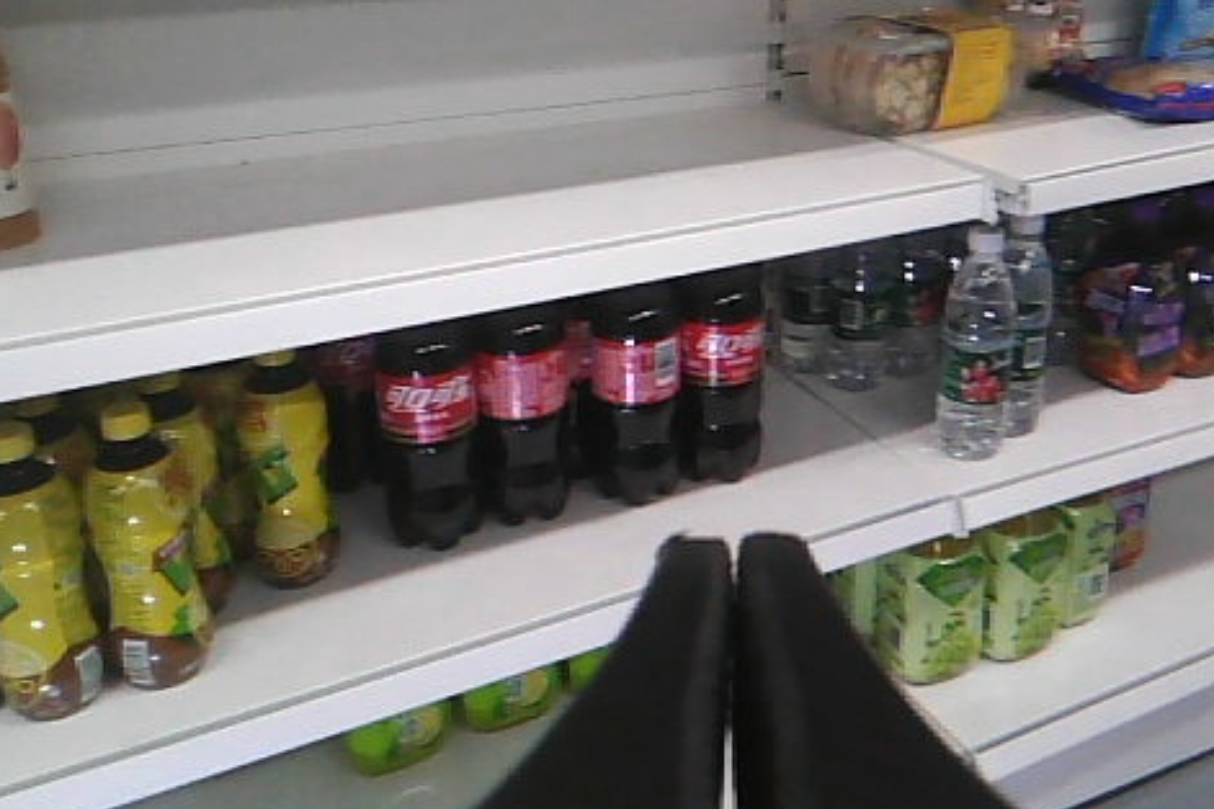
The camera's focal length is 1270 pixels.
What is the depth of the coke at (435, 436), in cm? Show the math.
Physical span ~ 6.8 cm
Edges: (383, 438), (471, 435)
Span in pixels = sqrt((471 - 383)**2 + (438 - 435)**2) = 88 px
Depth = focal length * physical span / span in pixels = 1270 * 6.8 / 88 = 98.1 cm
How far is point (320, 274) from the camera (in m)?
0.827
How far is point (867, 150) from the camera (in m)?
1.121
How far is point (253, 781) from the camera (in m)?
1.150
